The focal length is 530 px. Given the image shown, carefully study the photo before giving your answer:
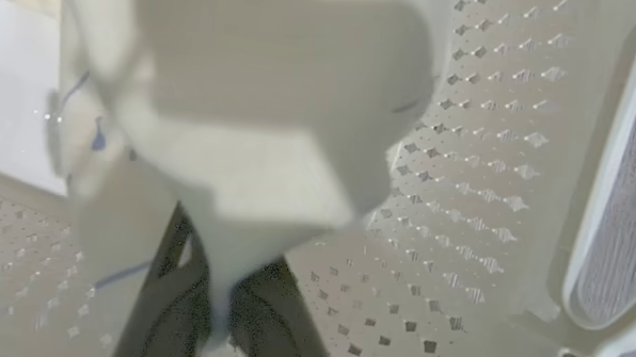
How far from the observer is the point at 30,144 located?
0.873 ft

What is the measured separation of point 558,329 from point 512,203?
41 millimetres

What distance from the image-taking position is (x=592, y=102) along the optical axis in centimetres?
16.6

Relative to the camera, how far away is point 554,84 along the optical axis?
0.587 feet

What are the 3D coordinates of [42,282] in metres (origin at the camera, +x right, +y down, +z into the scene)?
(-0.110, 0.043, 0.200)

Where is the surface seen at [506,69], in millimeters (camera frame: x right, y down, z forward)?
(66, -39, 195)

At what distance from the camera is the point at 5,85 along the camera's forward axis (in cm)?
26.1

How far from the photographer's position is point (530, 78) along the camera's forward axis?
0.187 meters

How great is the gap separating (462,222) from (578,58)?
6.5 centimetres

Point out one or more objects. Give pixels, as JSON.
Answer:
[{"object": "clothes", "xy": [237, 19]}]

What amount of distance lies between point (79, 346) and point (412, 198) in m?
0.137

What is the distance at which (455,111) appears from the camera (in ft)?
0.698

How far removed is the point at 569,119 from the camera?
0.172 meters

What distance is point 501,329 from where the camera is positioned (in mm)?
173

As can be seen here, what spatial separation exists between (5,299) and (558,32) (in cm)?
21.3
